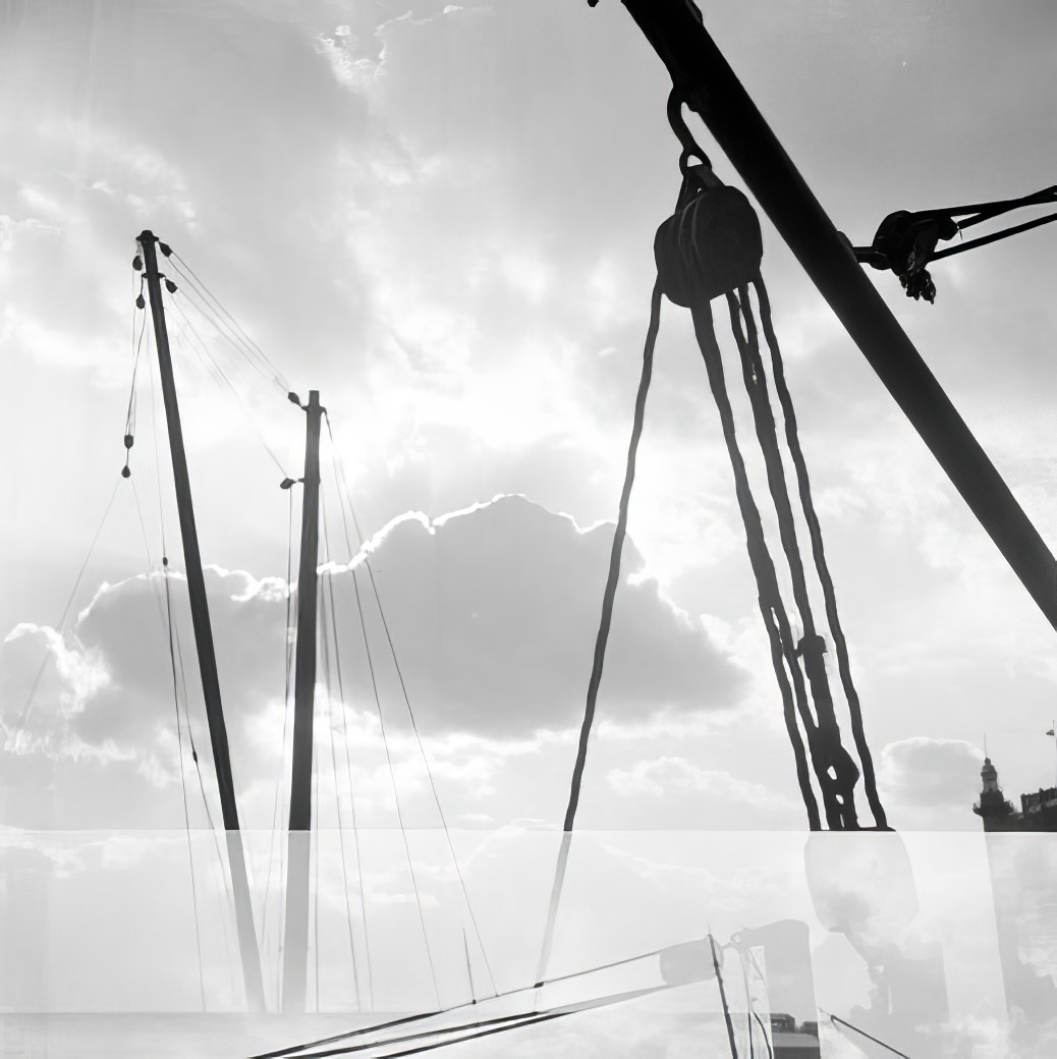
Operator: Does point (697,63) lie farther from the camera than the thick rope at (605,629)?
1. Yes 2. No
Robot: 2
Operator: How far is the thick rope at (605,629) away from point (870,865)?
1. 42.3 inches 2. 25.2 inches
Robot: 2
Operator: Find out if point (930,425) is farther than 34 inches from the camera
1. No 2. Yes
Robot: 2
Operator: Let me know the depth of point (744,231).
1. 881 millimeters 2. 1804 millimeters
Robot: 2
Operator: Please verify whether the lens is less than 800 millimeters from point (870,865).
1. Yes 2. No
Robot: 2
